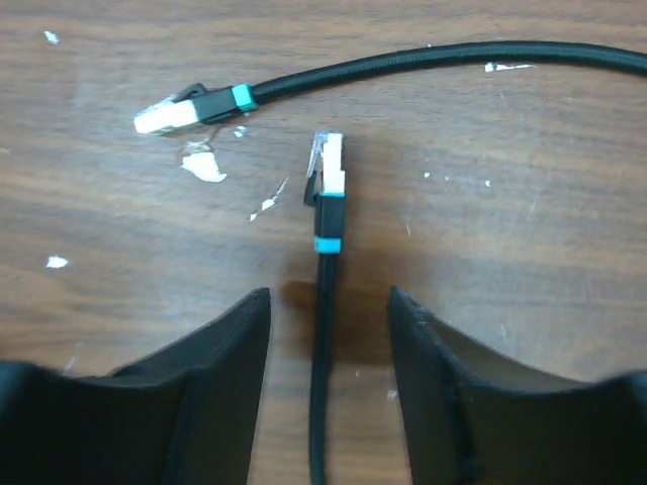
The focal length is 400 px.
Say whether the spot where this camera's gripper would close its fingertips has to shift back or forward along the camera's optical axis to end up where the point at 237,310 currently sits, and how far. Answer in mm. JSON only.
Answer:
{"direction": "back", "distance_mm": 31}

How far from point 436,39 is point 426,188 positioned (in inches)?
2.08

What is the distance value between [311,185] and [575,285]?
0.11 m

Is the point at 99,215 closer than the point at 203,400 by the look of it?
No

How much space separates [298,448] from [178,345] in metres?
0.11

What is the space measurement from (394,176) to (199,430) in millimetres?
111

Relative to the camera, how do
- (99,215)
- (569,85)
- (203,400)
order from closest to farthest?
(203,400) → (569,85) → (99,215)

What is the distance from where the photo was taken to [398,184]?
0.15 metres

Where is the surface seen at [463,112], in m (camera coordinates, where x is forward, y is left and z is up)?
(0.144, -0.048, 0.050)

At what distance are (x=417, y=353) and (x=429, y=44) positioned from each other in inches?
4.30

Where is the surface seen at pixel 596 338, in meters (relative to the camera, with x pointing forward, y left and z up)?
(0.154, -0.104, -0.035)

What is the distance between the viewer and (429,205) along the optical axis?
151 millimetres

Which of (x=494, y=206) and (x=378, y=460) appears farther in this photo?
(x=378, y=460)

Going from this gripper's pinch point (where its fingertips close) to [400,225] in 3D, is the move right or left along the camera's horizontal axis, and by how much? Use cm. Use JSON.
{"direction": "right", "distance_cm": 2.8}

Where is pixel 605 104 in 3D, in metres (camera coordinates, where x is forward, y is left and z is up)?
(0.140, -0.097, 0.051)

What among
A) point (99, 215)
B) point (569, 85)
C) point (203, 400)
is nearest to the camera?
point (203, 400)

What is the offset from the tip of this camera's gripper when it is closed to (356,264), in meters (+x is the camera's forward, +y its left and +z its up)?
(0.008, -0.011, 0.012)

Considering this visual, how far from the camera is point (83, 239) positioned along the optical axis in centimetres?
16.5

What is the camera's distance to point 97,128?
0.16m

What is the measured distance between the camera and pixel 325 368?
0.16 m

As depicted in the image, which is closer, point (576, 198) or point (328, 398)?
point (576, 198)

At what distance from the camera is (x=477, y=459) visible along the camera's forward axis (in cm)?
6.3

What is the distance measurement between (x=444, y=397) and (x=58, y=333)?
17.4cm

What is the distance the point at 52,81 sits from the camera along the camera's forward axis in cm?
15.5

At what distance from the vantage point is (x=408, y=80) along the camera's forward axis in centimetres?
14.4

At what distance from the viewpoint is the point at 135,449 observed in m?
0.05

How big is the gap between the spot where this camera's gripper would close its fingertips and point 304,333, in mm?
24
